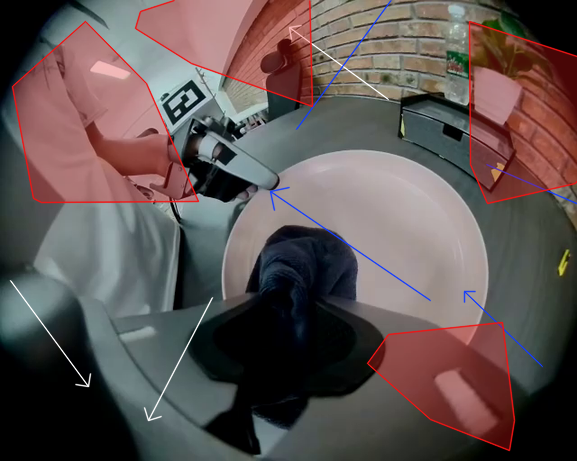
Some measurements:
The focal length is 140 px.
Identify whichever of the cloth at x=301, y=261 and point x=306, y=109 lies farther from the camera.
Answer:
point x=306, y=109
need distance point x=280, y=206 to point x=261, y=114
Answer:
145.7 cm
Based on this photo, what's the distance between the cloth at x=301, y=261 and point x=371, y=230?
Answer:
8.5 cm
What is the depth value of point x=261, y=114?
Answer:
112.4 cm
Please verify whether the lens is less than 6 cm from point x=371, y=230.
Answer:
no
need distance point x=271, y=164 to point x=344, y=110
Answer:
34.6 cm
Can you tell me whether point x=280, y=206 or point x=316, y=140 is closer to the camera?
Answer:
point x=280, y=206
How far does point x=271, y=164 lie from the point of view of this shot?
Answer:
27.9 cm
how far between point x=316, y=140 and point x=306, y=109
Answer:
36.4 cm
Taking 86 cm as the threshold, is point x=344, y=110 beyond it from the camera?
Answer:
no
